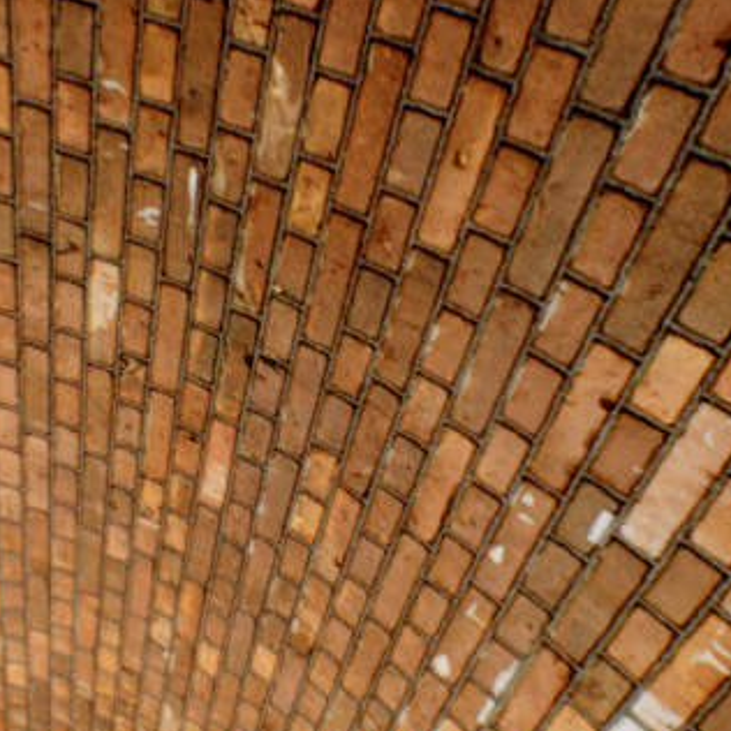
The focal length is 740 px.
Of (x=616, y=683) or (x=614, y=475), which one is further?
(x=616, y=683)

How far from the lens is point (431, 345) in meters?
1.48

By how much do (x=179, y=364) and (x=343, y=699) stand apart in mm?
1037

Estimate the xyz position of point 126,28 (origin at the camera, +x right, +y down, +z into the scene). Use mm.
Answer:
(-479, -663, 1450)

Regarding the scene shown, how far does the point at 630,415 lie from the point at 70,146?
4.15ft

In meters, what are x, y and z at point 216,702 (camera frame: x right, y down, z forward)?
(-0.51, 1.13, 2.40)

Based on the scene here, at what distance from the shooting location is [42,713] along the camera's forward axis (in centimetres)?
283

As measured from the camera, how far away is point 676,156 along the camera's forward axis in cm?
113

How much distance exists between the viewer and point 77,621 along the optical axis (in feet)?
8.08

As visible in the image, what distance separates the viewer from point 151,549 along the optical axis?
217cm

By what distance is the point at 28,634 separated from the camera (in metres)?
2.56

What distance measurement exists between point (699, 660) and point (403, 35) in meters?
1.17

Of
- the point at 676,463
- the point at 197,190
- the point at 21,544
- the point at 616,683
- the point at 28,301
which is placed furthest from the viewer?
the point at 21,544

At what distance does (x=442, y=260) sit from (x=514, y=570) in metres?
0.64

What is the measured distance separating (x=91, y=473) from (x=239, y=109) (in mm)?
1168

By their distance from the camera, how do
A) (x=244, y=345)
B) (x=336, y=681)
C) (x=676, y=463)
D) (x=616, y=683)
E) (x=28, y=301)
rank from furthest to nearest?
(x=336, y=681) > (x=28, y=301) > (x=244, y=345) > (x=616, y=683) > (x=676, y=463)

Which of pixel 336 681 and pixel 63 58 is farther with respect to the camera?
pixel 336 681

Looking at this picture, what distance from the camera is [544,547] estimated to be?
1.46m

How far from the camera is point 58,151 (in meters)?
1.60

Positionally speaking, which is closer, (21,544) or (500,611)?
(500,611)

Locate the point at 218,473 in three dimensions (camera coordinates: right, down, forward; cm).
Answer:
(-40, 29, 193)

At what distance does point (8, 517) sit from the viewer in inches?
88.4

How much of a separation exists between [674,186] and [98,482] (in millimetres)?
1676
